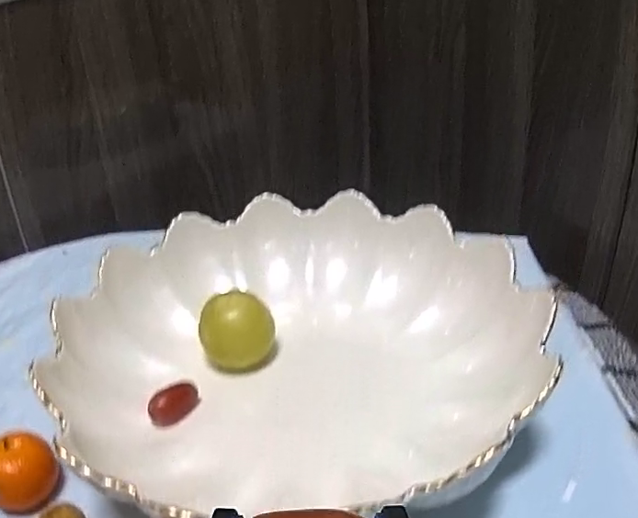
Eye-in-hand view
Check: the spot at (274,361) nearer than 20 cm to camera? Return JSON.
=> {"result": false}
What's the distance to the spot at (436,393) from the camera position in centimetres? Return JSON.
=> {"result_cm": 31.7}
By what amount is the spot at (481,250) deeper than the spot at (450,440) in centimetres? Return JSON.
=> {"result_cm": 7.8}
Between the spot at (258,445) and the spot at (436,393), what's the distance in centimetres? Return JSON.
=> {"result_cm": 10.7}
How far does the spot at (629,112) sit from the spot at (450,440) in centimetres? Return JSON.
=> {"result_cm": 29.3}
How far is the spot at (620,499) from me, looking through this camera in centimetres? Return JSON.
=> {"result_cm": 24.1}
I need to know which of the spot at (629,112) and the spot at (258,445) is farther from the camera. Return JSON.
=> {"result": "spot at (629,112)"}
Q: distance between the spot at (481,250) and the spot at (620,499) in centimetres? Return JSON.
=> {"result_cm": 17.4}
